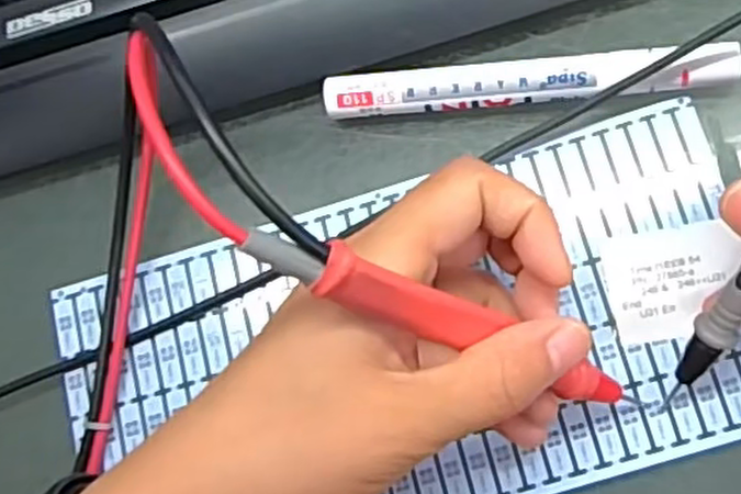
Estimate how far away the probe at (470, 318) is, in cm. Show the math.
Edges: (249, 236), (658, 410)
Actual size ≈ 12.1 cm
Size in the image = √((658 - 249)² + (410 - 236)²) = 444 px
Focal length ≈ 820 px
Distance = focal length · actual size / size in the image = 820 · 12.1 / 444 = 22.3 cm
